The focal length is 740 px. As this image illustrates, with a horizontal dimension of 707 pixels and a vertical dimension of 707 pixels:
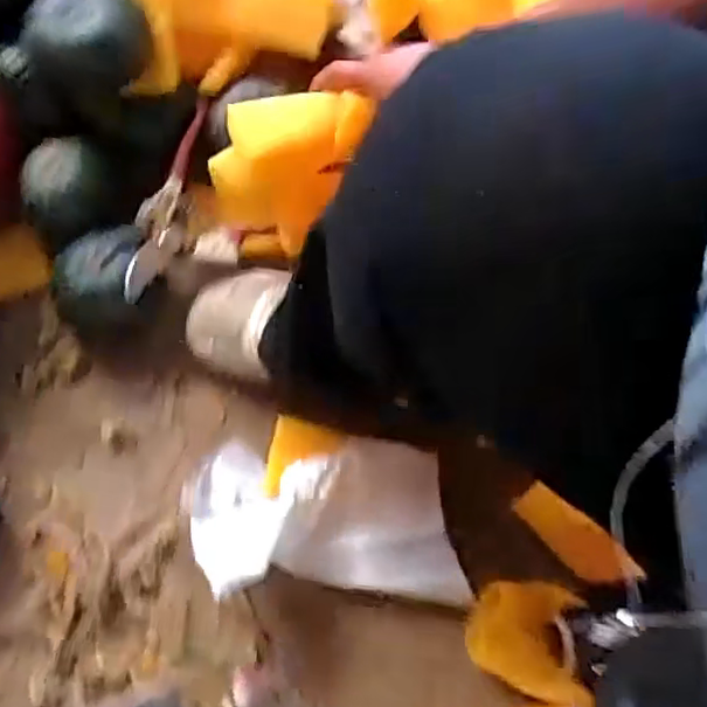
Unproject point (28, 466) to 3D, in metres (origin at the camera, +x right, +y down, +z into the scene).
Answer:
(-0.276, 0.096, 0.603)

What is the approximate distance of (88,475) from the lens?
2.033 ft

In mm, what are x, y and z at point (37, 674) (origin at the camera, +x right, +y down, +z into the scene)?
(-252, 257, 569)

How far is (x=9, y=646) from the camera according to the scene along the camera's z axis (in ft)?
1.904

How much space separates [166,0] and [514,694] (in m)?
0.648

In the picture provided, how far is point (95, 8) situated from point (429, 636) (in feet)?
1.937

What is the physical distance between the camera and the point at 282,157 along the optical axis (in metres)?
0.569

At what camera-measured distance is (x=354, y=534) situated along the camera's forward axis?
0.592 meters

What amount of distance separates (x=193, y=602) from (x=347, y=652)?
130 mm

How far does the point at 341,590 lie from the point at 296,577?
38 mm

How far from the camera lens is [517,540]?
1.974 feet

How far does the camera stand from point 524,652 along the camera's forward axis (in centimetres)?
59.3

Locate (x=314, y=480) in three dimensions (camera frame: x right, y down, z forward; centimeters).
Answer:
(-3.2, 10.1, 58.5)

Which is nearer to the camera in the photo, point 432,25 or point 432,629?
point 432,629

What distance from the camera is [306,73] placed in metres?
0.666

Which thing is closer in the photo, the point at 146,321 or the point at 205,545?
the point at 205,545

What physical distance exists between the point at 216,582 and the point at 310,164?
329 mm

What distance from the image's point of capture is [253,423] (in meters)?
0.641

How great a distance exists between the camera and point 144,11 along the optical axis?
629 mm

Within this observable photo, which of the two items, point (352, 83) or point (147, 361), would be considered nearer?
point (352, 83)

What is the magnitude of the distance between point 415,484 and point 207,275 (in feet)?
0.827
